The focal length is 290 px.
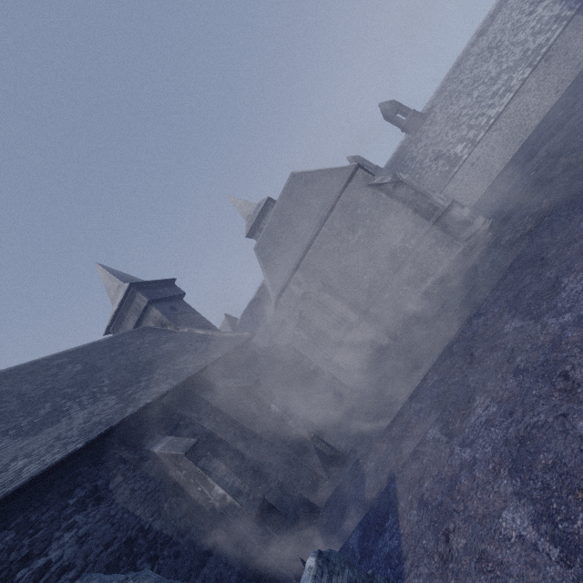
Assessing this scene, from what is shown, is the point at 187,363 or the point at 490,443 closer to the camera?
the point at 490,443

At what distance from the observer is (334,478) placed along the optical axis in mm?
11305

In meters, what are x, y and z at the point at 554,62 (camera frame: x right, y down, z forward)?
(19.55, -17.05, 21.69)

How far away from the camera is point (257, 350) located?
17172 mm

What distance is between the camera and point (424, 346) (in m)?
12.2

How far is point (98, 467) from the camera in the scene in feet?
25.7

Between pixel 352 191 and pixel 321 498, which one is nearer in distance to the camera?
pixel 321 498

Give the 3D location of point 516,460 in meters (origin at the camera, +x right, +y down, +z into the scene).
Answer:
(3.58, 2.69, 4.65)

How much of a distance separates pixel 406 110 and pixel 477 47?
752 centimetres

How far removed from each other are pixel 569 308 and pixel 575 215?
4055 mm

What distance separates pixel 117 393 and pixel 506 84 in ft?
110

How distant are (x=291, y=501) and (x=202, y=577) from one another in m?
3.73

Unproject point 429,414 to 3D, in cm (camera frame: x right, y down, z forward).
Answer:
(382, 339, 807)

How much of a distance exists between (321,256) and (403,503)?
13993 millimetres

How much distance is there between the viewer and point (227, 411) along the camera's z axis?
11969 millimetres

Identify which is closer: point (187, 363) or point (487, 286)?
point (487, 286)

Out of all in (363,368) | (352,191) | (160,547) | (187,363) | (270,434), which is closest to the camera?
(160,547)

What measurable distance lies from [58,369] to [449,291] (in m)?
18.1

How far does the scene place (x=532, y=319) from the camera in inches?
265

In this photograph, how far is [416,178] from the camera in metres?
27.6

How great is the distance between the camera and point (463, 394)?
7.21 m

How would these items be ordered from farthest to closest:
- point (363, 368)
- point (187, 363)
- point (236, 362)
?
point (363, 368)
point (236, 362)
point (187, 363)

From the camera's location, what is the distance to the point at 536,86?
22188mm
